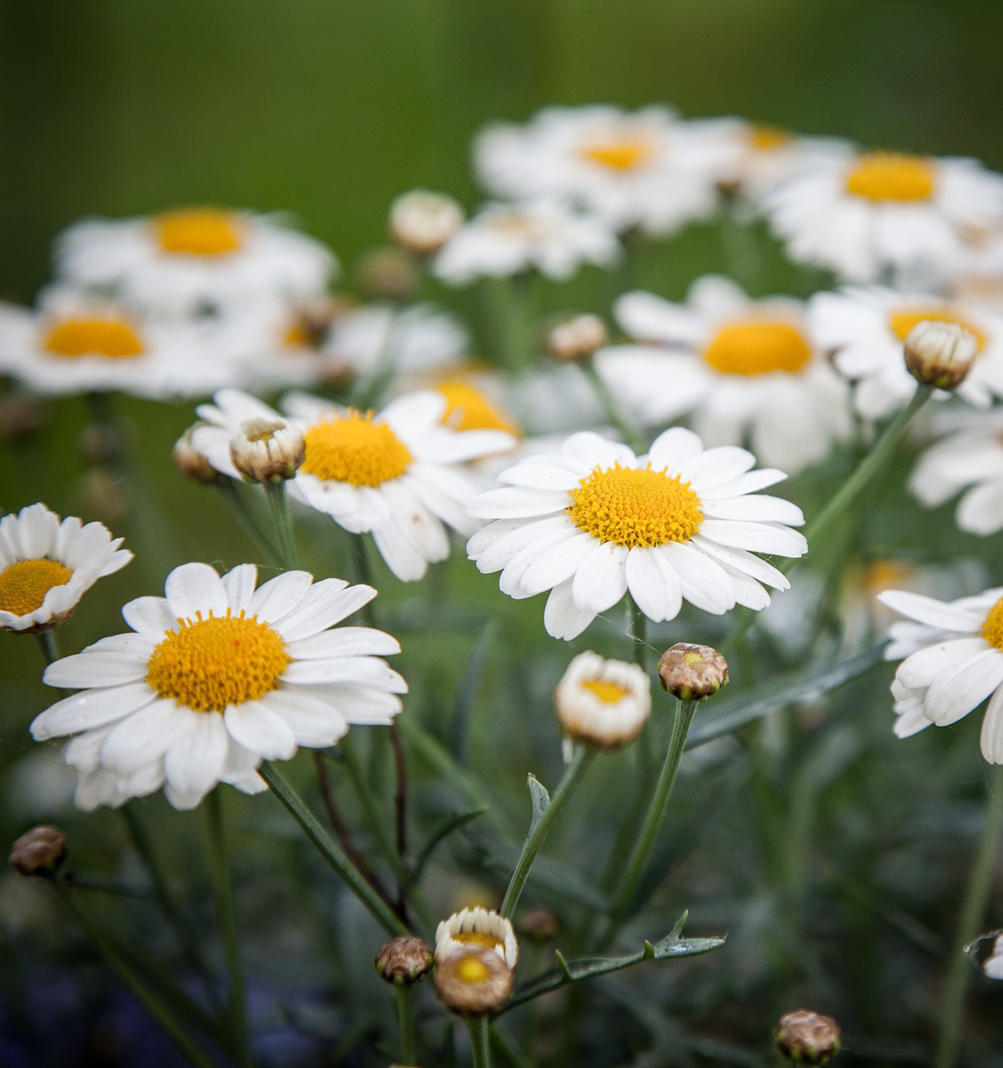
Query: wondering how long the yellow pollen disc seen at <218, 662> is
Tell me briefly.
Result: 0.6 inches, roughly.
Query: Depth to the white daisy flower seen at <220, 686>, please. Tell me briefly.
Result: Somewhere near 6.3 inches.
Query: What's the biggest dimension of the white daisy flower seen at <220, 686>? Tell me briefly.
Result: It's about 1.6 inches long.
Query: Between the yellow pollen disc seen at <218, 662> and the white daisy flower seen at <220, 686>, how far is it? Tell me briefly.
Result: Roughly 0.1 inches.
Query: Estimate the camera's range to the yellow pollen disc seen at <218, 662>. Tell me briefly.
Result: 6.4 inches, roughly.
